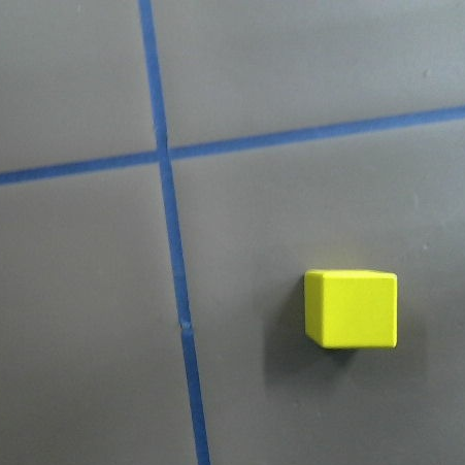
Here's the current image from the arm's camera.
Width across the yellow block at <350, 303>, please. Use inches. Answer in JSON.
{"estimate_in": 2.4}
